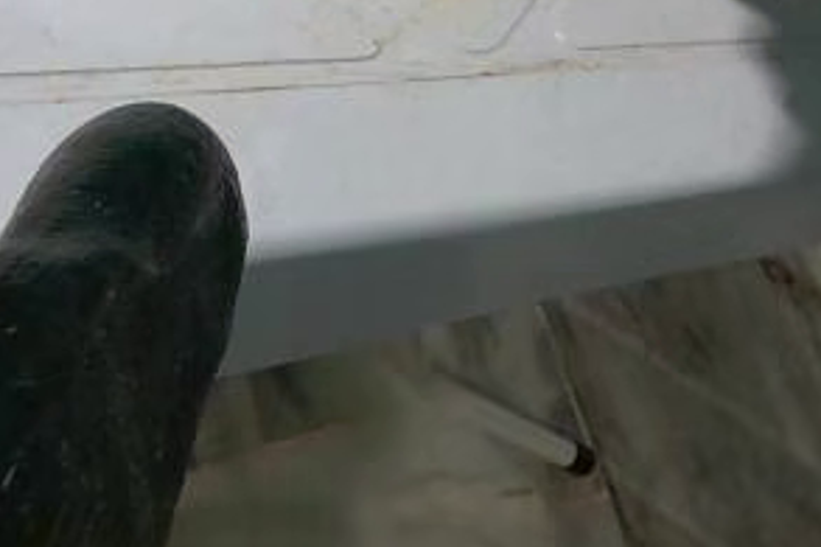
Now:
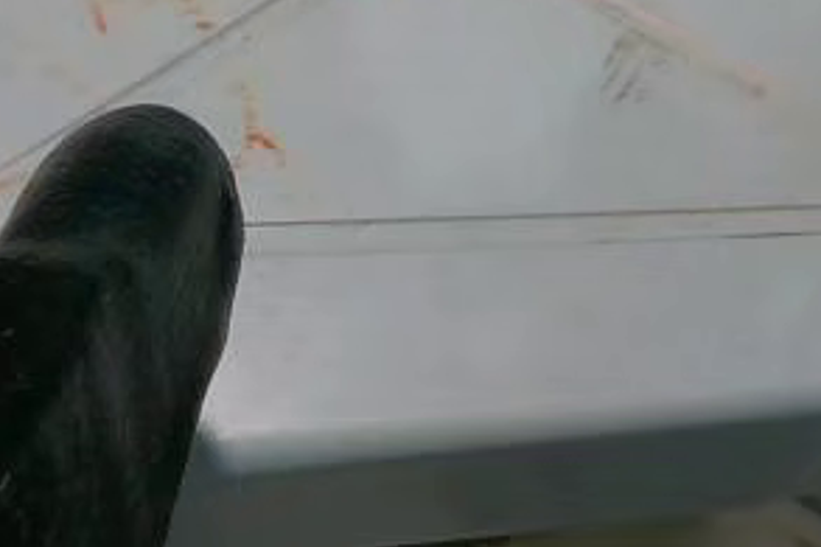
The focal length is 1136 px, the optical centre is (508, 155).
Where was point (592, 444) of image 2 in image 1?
hidden
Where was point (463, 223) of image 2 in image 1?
out of view
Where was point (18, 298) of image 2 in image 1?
on the gripper
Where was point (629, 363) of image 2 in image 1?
hidden
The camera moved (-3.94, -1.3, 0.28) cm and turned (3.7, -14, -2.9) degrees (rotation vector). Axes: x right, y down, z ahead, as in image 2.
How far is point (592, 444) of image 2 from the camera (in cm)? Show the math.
Match in image 1: hidden, so can't triangulate
Depth by eye ≈ 16.5 cm
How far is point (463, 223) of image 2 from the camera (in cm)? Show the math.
Match in image 1: out of view, so can't triangulate
Depth by eye ≈ 17.8 cm
